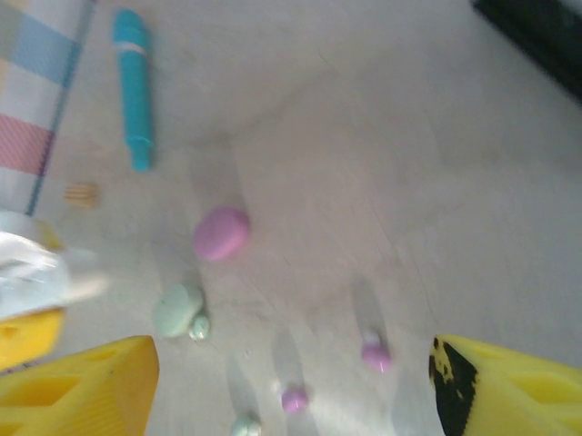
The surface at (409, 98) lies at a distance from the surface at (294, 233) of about 14.8 cm.
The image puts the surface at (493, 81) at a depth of 25.3 cm.
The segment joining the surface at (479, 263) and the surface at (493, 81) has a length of 13.1 cm.
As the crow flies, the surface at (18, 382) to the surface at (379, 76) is 30.9 cm.
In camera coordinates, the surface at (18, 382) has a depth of 6.7 cm.
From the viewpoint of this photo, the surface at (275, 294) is 32.1 cm away.
